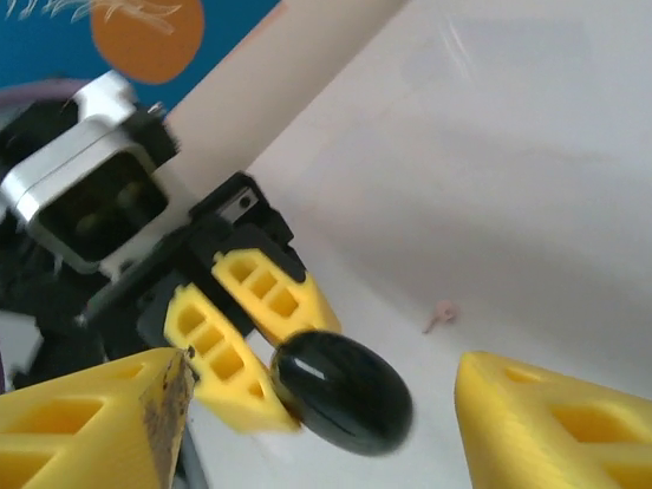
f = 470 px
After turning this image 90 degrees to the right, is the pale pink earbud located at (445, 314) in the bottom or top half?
bottom

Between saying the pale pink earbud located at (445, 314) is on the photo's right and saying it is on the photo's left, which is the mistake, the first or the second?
the second

